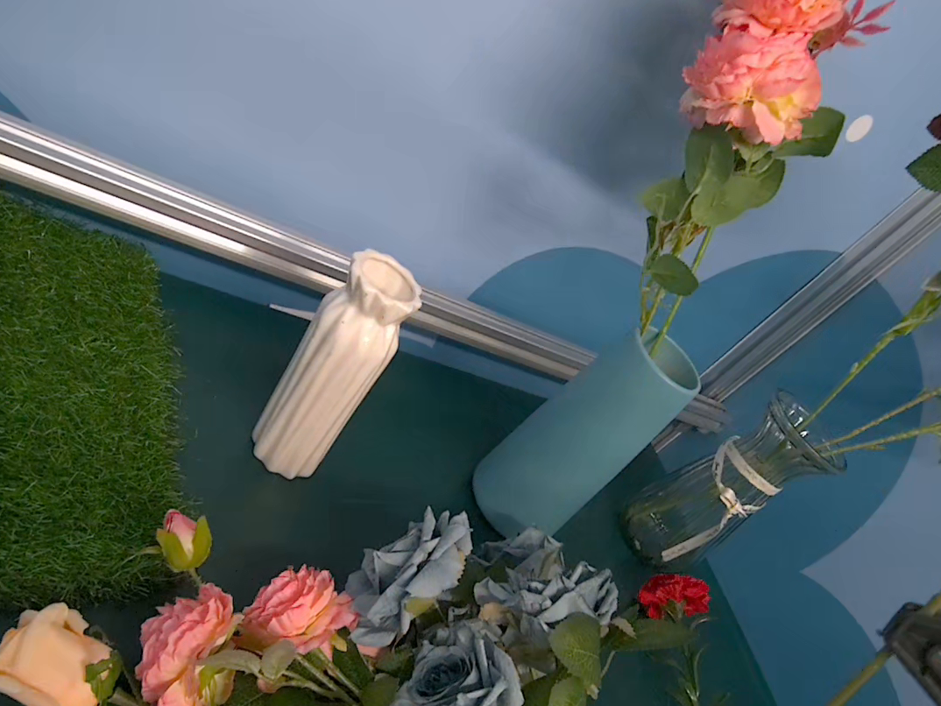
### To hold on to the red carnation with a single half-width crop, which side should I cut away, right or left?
Left

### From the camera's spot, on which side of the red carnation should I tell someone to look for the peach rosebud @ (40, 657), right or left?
Left

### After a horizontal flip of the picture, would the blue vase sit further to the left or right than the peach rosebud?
Left

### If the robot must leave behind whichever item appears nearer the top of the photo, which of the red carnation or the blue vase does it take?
The red carnation

